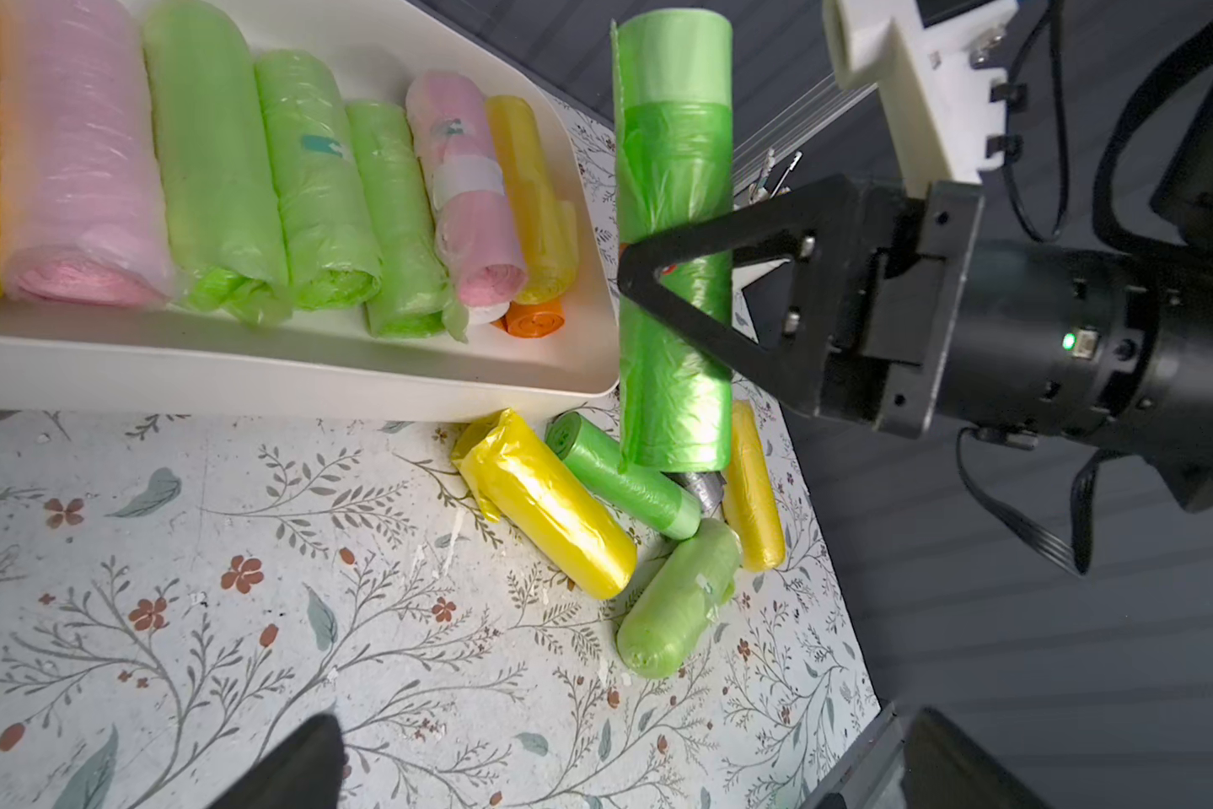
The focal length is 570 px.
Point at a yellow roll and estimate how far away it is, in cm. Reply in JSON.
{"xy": [521, 485], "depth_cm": 34.8}
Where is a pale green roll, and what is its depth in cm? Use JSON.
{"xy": [335, 256], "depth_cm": 29.4}
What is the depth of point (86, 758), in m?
0.208
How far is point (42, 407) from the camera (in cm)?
22.2
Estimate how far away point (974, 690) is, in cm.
65.9
